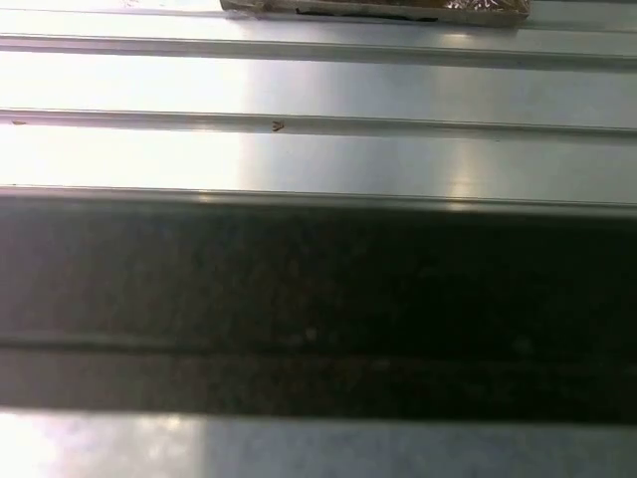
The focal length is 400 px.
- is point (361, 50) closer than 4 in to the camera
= No.
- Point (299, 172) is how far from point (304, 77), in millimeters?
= 51
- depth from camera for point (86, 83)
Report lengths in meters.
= 0.203
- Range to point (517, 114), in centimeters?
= 20.3
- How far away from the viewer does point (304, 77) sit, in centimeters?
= 20.5
